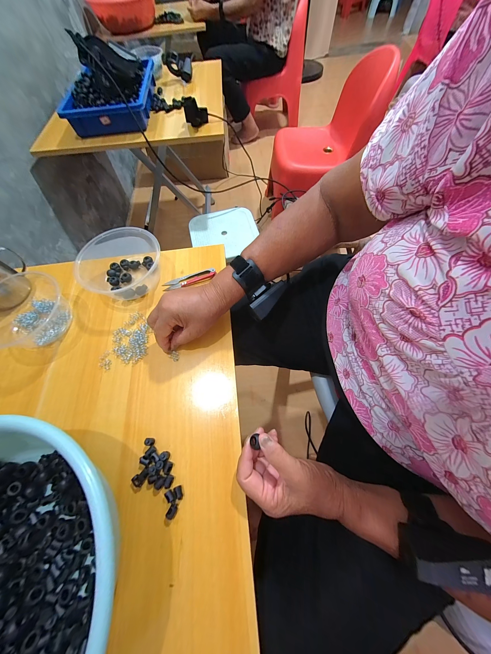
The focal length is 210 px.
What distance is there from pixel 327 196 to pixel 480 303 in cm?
20.5

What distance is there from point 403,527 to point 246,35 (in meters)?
2.005

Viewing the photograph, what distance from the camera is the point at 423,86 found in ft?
0.514

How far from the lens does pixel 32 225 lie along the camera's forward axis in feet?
2.174

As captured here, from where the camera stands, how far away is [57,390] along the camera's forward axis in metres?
0.333

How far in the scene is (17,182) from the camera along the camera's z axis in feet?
2.058

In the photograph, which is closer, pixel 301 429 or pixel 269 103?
pixel 301 429

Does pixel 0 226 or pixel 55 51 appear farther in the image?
pixel 55 51

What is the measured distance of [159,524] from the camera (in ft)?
0.845

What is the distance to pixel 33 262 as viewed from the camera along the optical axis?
65.5cm

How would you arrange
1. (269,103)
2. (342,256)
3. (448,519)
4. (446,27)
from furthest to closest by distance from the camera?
1. (269,103)
2. (446,27)
3. (342,256)
4. (448,519)

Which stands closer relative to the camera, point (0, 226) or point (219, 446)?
point (219, 446)

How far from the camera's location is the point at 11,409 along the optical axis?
326 mm

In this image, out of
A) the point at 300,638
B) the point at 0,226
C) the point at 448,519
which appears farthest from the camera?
the point at 0,226

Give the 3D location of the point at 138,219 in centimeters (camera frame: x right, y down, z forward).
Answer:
(-63.3, -63.4, 126.5)

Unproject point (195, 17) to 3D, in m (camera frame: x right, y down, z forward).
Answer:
(-0.265, -1.629, 1.127)

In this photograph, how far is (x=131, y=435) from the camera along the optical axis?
302 millimetres

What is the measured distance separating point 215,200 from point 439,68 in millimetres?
1252

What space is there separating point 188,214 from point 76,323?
0.976 meters

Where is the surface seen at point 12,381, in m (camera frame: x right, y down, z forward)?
(-0.375, 0.088, 0.345)

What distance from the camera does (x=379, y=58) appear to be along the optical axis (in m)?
0.742

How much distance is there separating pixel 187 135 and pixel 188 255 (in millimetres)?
490

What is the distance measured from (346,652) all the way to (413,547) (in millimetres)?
200
